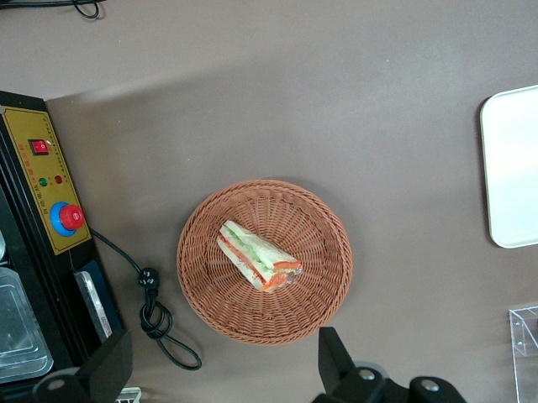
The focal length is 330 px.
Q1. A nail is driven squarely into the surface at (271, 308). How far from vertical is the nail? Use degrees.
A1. about 19 degrees

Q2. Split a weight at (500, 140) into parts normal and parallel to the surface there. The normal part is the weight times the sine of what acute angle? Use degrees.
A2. about 89 degrees

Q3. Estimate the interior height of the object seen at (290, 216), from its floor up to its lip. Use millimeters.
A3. about 42 mm

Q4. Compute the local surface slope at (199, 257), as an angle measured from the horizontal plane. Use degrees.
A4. about 49 degrees

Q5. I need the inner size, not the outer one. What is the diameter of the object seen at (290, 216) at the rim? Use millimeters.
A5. about 267 mm

